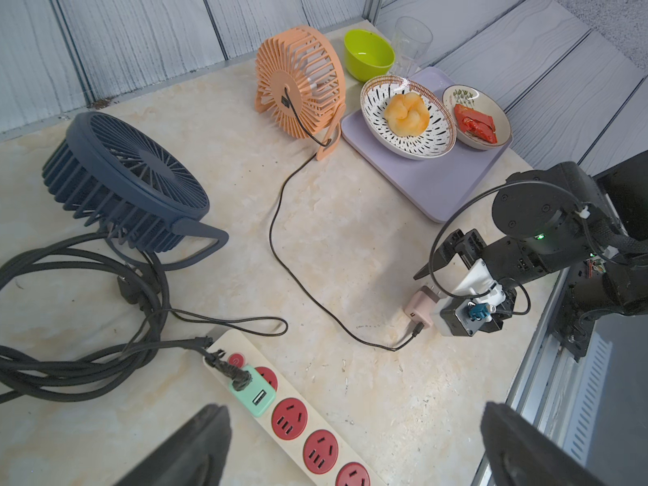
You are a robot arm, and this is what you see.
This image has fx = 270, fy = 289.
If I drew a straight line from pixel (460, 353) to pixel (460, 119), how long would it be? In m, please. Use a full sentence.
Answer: The vector from pixel (460, 353) to pixel (460, 119) has a length of 0.455 metres.
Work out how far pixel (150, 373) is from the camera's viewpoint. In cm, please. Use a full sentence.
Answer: Pixel (150, 373) lies at roughly 29.8 centimetres from the camera.
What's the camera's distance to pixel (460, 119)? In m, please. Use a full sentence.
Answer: The depth of pixel (460, 119) is 0.571 metres.
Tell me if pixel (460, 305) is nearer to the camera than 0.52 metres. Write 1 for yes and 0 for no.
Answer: 1
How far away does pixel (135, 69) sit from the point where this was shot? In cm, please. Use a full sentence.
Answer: Seen from the camera, pixel (135, 69) lies at a depth of 43.7 centimetres.
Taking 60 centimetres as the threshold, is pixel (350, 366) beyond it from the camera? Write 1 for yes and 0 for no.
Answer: 0
